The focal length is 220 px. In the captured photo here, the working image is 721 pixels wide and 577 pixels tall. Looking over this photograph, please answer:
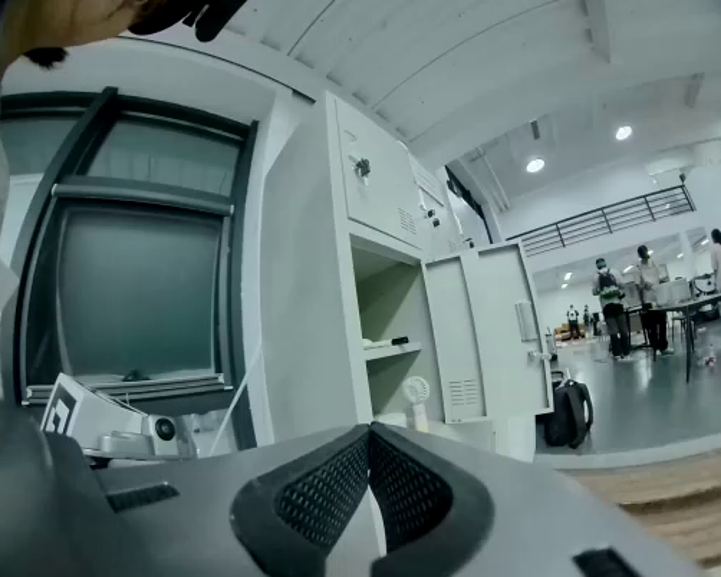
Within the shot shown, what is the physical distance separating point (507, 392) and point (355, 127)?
2.566 feet

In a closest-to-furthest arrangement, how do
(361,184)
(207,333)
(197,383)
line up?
1. (361,184)
2. (197,383)
3. (207,333)

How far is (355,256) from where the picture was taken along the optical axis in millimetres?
545

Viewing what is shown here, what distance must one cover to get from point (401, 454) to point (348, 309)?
0.872 feet

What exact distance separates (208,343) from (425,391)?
0.890 metres

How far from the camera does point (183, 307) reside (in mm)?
785

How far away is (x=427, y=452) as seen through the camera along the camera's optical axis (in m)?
0.071

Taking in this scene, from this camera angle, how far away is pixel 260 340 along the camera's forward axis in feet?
2.019

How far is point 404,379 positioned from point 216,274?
2.991ft

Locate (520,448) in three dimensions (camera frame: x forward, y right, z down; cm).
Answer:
(77.1, 83.1, 81.3)

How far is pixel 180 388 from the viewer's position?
0.610 meters

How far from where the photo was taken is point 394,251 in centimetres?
48.7

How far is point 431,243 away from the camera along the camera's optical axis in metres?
0.624

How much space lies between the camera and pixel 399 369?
585 mm

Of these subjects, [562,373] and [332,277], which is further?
[562,373]

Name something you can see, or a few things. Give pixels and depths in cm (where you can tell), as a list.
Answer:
- dark backpack (569, 412)
- locker (342, 274): 34.7 cm
- small white fan (412, 393): 42.8 cm

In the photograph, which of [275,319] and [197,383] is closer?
[275,319]

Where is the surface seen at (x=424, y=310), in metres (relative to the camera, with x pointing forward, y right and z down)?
(0.552, 0.168, 0.057)
